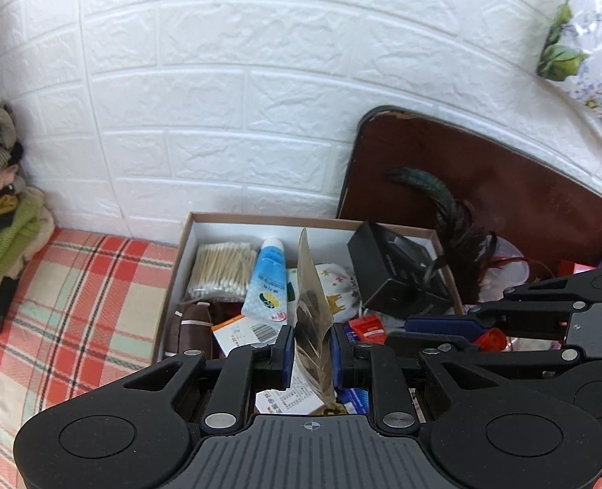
Quick one: depth of the tube at [267, 285]? -> 0.303 m.
Determine the additional camera distance of the point at [210, 187] over the black case at [394, 276]. -> 0.103 m.
From the camera, how far is the box at [200, 244]? -> 0.361 m.
I need the depth offset of the point at [431, 208] relative to the point at [357, 3], please. -> 0.150 m.
Is the point at [358, 349] farther from the camera than the point at [193, 96]? True or false? -> False.
What's the distance from my viewpoint to the point at [379, 202]? -> 0.366 m.
What is the Euclidean distance between the black case at [394, 276] and the box at [200, 244]? -> 0.231 m.
For the log: distance between the tube at [267, 285] and the point at [357, 3]? -> 0.290 m.
